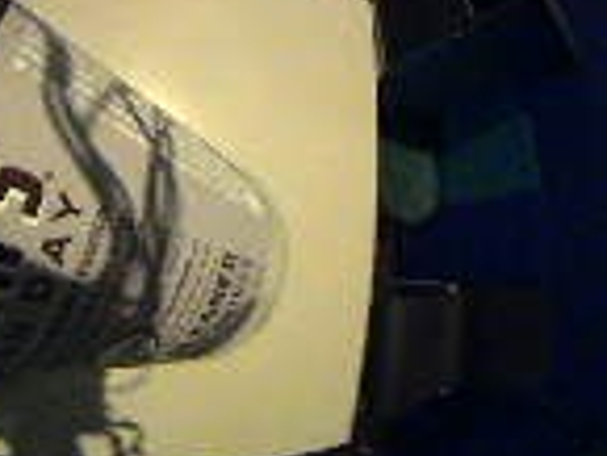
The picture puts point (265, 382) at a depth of 15.2 in.
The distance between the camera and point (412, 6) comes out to 43.4 in.
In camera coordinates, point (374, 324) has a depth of 48.3 in.
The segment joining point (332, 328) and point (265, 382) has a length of 4.8 in.
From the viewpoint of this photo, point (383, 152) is 50.5 in away.
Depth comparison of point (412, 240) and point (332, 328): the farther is point (412, 240).
